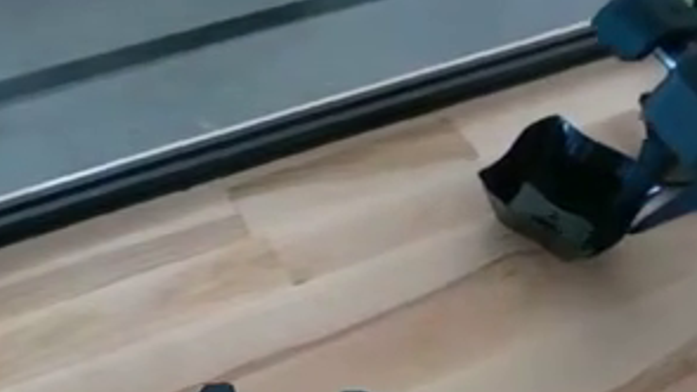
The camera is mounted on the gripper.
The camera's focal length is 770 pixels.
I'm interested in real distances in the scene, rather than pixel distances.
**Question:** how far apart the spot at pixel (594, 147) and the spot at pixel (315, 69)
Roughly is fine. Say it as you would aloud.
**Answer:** One thousand four hundred eighty-seven millimetres.

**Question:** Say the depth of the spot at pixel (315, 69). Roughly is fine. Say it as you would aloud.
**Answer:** One thousand nine hundred twenty-one millimetres.

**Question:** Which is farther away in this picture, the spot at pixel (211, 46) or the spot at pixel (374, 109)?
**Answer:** The spot at pixel (211, 46).

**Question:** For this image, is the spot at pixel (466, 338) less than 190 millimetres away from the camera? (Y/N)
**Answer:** N.

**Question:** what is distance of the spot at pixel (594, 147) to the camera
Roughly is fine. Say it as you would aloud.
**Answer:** Four hundred seventy-eight millimetres.

